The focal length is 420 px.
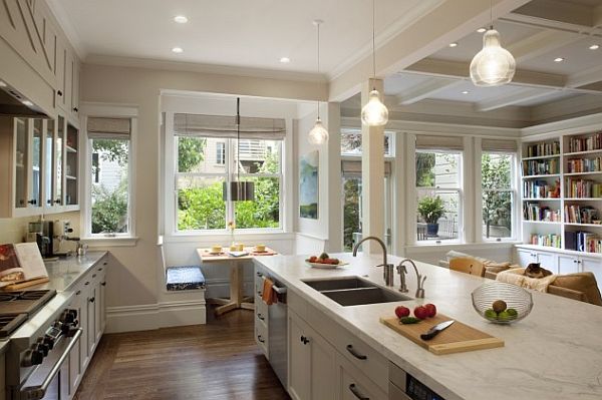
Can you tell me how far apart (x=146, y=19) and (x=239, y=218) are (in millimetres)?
3285

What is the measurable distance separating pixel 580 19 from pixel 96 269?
4.64 metres

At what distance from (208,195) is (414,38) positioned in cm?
378

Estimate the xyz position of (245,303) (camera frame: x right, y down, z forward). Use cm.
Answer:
(-74, 137, 555)

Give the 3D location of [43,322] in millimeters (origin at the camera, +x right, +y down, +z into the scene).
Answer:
(-1185, 563, 1929)

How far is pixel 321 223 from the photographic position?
555 cm

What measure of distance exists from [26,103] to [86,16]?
1.65m

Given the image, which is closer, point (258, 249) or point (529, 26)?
point (529, 26)

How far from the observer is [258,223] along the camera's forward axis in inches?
254

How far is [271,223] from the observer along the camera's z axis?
652 cm

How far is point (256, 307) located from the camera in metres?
3.83

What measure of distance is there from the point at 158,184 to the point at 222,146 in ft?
5.72

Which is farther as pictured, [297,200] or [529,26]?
[297,200]

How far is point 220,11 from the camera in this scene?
3539 millimetres

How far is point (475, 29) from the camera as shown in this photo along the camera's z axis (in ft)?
10.4

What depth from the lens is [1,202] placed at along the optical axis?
2.49 metres

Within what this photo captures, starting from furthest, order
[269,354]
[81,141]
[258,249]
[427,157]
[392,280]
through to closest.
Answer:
[427,157], [258,249], [81,141], [269,354], [392,280]

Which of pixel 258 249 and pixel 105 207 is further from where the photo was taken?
pixel 258 249

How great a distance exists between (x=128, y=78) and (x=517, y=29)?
13.2ft

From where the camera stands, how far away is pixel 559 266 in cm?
634

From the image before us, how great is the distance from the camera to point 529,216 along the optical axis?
23.1 feet

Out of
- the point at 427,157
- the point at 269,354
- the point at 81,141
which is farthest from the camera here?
the point at 427,157

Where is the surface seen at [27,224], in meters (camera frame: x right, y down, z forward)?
(-2.44, 0.21, 3.74)
